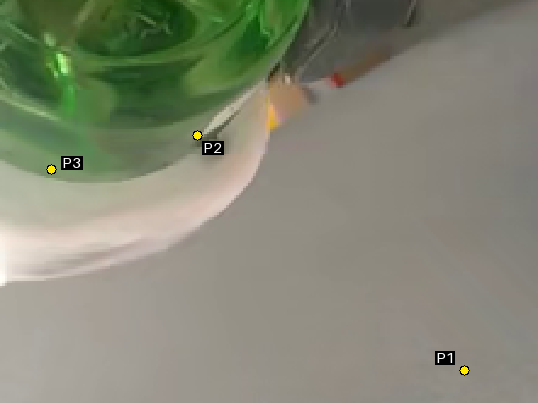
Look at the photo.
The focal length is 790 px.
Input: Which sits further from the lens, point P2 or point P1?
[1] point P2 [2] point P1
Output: [2] point P1
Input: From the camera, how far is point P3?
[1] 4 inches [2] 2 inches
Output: [1] 4 inches
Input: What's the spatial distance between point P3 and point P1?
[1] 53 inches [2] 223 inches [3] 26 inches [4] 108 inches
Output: [3] 26 inches
